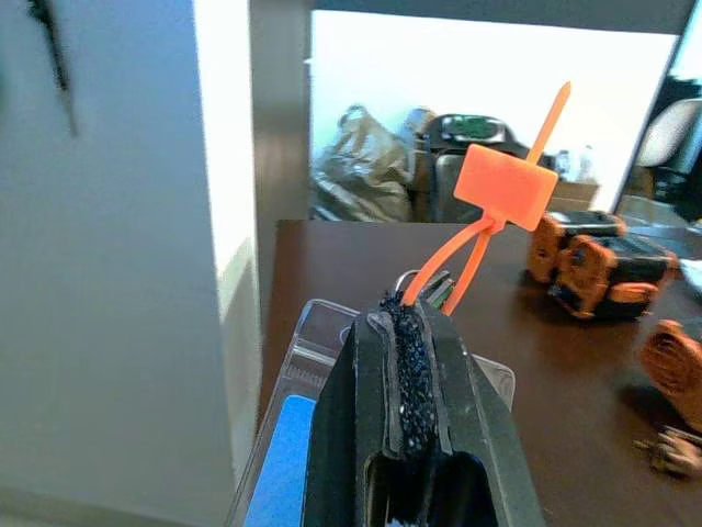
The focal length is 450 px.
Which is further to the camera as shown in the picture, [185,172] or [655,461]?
[185,172]

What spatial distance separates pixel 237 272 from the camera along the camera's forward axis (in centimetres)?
67.8

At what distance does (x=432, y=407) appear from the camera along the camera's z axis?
0.235 feet

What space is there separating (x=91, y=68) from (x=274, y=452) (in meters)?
0.518

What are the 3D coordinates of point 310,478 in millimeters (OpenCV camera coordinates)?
(-6, 32, 66)

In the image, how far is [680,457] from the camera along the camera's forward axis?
30.3 cm

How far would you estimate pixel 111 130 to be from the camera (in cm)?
50.7

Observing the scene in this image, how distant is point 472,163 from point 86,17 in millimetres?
512

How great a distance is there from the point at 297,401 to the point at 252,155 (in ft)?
2.095

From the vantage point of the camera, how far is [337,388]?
79mm

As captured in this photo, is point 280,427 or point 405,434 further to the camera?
point 280,427

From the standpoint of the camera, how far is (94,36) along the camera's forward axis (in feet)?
1.525

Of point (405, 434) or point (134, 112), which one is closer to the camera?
point (405, 434)

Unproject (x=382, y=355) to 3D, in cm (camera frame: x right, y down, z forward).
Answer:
(0.6, 1.8, 8.2)

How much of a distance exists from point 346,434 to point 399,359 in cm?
1.8

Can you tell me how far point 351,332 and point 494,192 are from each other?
51mm

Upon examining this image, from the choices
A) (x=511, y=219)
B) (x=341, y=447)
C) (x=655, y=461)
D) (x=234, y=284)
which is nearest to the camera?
(x=341, y=447)

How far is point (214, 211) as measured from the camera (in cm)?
55.5

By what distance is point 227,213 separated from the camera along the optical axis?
0.607 meters

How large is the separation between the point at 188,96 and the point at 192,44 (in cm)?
5.2

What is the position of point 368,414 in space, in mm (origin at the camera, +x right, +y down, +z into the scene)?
(3, 25, 71)

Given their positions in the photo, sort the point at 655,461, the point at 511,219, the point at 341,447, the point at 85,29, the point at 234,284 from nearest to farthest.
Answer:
the point at 341,447
the point at 511,219
the point at 655,461
the point at 85,29
the point at 234,284

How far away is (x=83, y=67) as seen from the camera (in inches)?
18.86
